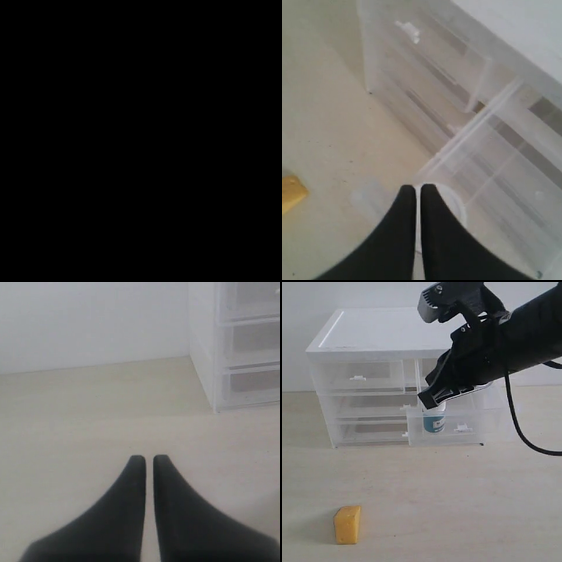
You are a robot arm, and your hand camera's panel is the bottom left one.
Query: distance the spot at (86, 426) and the spot at (207, 532)
In inches, please.
Result: Roughly 16.7 inches in a straight line.
Query: Okay, the spot at (207, 532) versus the spot at (260, 294): which one's closer to the camera?
Result: The spot at (207, 532) is nearer.
Query: Checking: how far is the spot at (270, 464) from my camera right now in inches?
Result: About 14.3 inches from the camera.
Query: how about the spot at (86, 426), is it farther than 9 inches from the camera
True or false?
Result: true
Query: From where this photo was taken, how far away is the spot at (64, 380) in inches?
Result: 24.6 inches.
Query: distance from camera to the spot at (109, 341) in inches?
Result: The spot at (109, 341) sits about 25.0 inches away.
